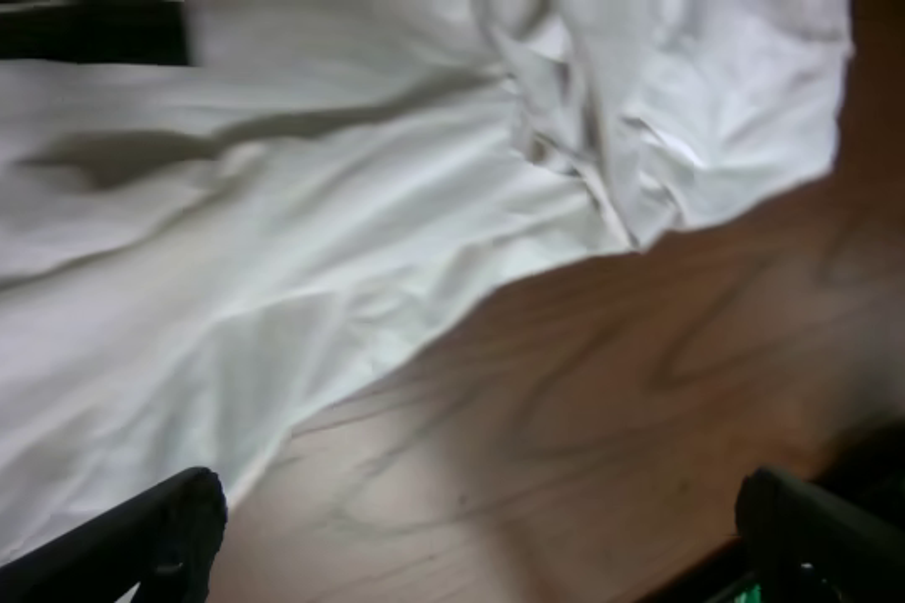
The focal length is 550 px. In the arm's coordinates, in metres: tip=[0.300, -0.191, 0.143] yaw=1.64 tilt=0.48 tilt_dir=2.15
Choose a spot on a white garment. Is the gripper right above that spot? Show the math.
White garment: at (232, 225)
Spot straight below the gripper: (340, 319)
Offset right in the image ≈ -0.035 m
Offset up in the image ≈ 0.040 m
Image right, in the arm's axes = (cos(yaw), sin(yaw)) = (cos(1.64), sin(1.64)) = (-0.069, 0.998)
Image up, in the arm's axes = (-sin(yaw), cos(yaw)) = (-0.998, -0.069)
Move = offset right * image right + offset up * image up = -0.035 * (-0.069, 0.998) + 0.040 * (-0.998, -0.069) = (-0.038, -0.038) m
Target = tip + move = (0.300, -0.191) + (-0.038, -0.038) = (0.262, -0.229) m
Distance to move = sqrt((-0.038)^2 + (-0.038)^2) = 0.054 m
Lined up (within 0.02 m)? 0.054 >= 0.02, so no
